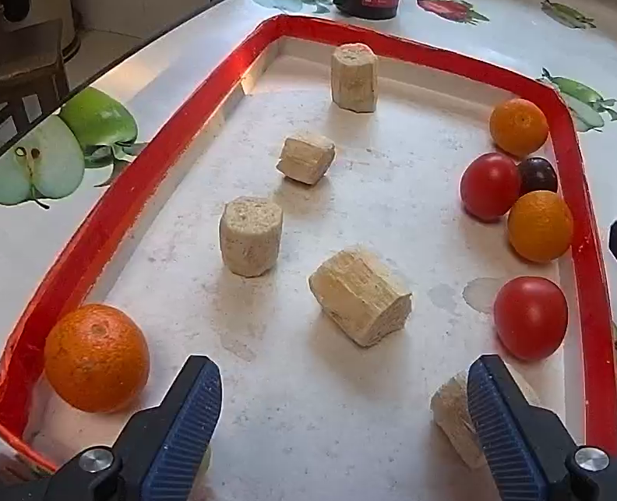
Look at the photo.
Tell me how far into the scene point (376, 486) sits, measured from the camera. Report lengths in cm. Approximately 14.7 cm.
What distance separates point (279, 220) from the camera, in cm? Approximately 18.3 cm.
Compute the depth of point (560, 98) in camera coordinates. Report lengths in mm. Approximately 274 mm.
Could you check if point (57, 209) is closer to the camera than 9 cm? No.
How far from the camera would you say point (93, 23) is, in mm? Approximately 1863 mm.
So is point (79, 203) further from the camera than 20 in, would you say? No.
